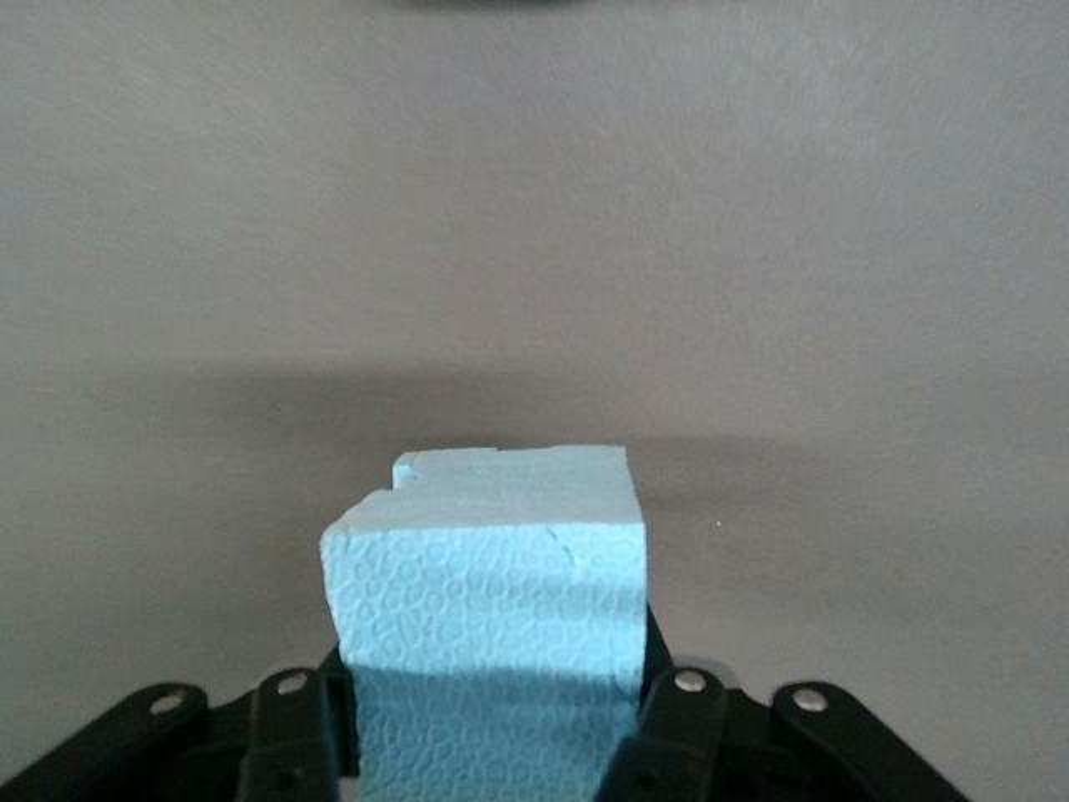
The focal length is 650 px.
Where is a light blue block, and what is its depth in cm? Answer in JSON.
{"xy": [488, 577], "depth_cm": 11.4}
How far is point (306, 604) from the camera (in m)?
0.285
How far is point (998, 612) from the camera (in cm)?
27.2
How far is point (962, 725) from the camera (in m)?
0.286
